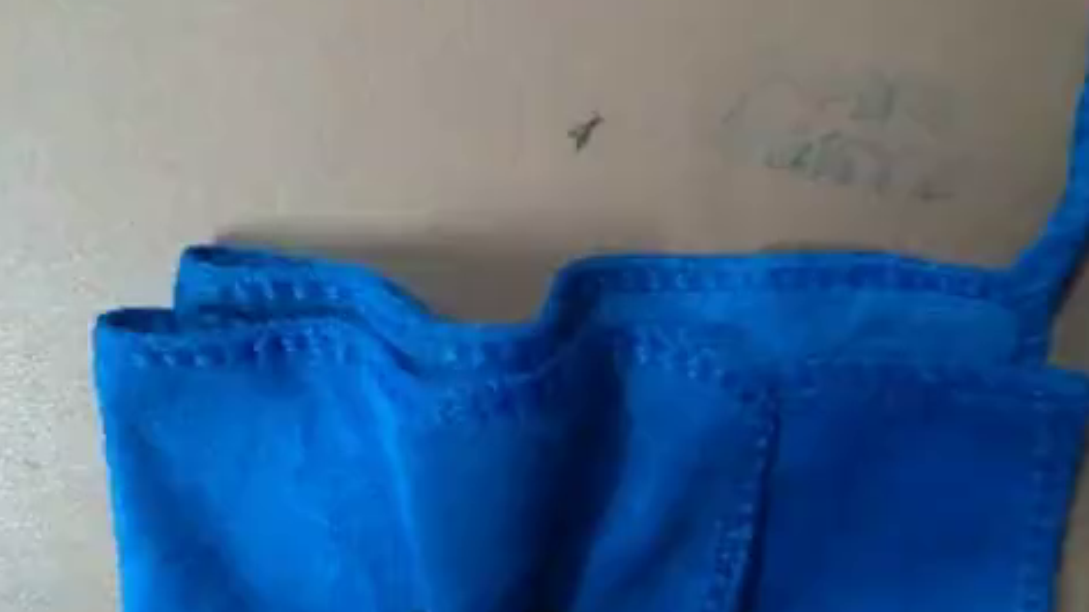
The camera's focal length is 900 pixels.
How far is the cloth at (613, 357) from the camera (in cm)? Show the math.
Physical span ~ 14.5 cm
Opposite edges: (175, 286), (1082, 434)
Span in pixels = sqrt((1082 - 175)**2 + (434 - 286)**2) = 919 px
Distance from the camera = focal length * physical span / span in pixels = 900 * 14.5 / 919 = 14.2 cm
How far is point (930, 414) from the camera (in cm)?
14.1
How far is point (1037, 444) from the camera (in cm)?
14.3
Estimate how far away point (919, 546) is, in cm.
14.8
